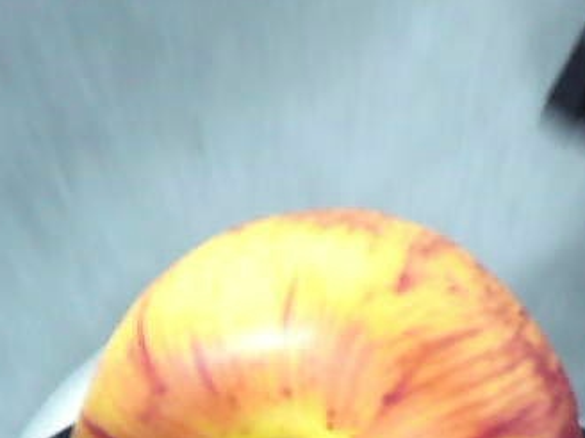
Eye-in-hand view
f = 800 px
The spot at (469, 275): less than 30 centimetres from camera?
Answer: yes
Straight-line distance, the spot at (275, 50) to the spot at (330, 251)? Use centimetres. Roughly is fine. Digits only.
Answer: 24
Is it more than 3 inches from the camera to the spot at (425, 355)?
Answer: yes
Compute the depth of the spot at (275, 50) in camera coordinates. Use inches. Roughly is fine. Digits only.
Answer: 14
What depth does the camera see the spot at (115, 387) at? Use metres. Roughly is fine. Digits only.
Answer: 0.12
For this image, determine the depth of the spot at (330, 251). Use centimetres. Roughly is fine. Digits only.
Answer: 12
